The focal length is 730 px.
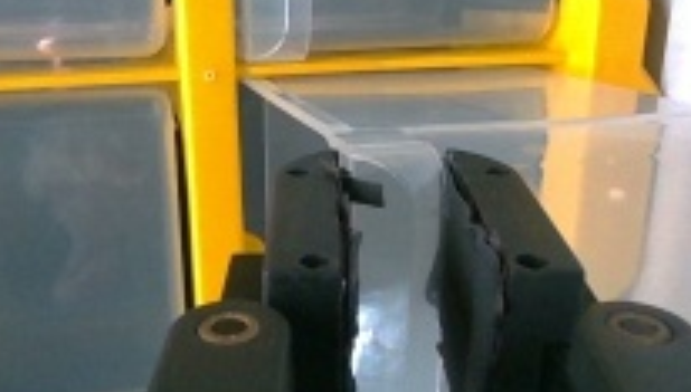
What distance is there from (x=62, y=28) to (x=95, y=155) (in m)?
0.028

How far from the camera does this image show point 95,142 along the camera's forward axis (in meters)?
0.158

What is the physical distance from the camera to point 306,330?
77 mm

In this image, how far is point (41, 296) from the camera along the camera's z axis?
164 mm

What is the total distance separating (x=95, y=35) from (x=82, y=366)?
7.8 centimetres

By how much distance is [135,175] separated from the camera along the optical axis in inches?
6.39

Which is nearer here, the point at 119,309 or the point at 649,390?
the point at 649,390

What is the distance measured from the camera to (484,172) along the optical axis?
0.321 ft

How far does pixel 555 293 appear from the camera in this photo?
76 mm

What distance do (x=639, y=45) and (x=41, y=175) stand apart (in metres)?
0.143

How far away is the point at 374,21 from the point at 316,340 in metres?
0.107

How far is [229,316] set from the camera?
0.242 feet

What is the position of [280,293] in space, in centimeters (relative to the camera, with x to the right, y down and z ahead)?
(-0.7, 1.0, 7.7)

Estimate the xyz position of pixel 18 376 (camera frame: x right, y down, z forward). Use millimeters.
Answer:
(-77, 42, 168)

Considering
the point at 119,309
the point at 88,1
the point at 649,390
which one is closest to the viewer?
the point at 649,390

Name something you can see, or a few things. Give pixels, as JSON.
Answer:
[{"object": "clear drawer", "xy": [625, 206]}]

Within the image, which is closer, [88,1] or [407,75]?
[88,1]

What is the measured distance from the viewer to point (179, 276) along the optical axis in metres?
0.172
